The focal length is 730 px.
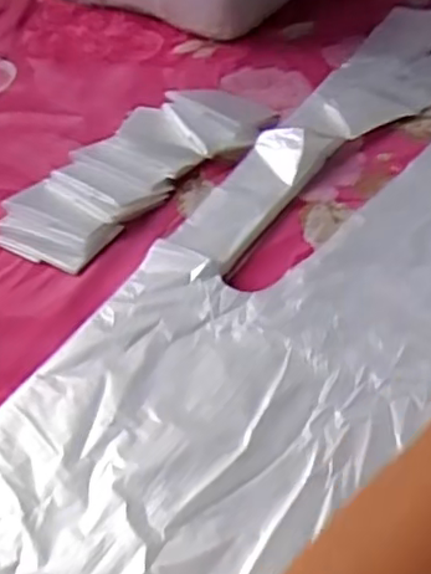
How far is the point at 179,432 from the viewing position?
1.412 ft

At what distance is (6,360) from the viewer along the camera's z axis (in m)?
0.49

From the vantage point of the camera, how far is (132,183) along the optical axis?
59.4cm

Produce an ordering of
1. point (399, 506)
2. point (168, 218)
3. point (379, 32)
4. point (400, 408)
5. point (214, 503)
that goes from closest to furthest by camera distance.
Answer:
point (399, 506) < point (214, 503) < point (400, 408) < point (168, 218) < point (379, 32)

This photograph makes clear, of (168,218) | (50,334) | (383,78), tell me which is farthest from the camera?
(383,78)

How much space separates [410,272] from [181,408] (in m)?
0.19

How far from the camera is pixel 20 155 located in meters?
0.65

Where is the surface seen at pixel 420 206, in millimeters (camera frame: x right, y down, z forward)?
(153, -59, 570)

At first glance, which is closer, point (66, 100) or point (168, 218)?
point (168, 218)

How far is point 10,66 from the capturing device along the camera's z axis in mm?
775

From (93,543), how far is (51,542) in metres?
0.02

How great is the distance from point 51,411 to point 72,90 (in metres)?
0.39

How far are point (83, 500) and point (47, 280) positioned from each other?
0.650 feet

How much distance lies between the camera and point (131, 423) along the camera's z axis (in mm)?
437

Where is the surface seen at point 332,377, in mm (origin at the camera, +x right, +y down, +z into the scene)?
(72, 56, 457)

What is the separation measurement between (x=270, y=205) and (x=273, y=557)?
294 mm

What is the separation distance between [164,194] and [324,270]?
0.15 m

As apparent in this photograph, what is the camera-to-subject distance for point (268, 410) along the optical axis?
0.44m

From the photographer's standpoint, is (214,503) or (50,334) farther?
(50,334)

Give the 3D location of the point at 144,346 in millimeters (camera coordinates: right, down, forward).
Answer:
(-47, 39, 483)

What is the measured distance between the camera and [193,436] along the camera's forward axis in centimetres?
42.8

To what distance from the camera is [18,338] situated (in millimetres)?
504

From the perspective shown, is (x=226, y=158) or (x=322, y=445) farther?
(x=226, y=158)
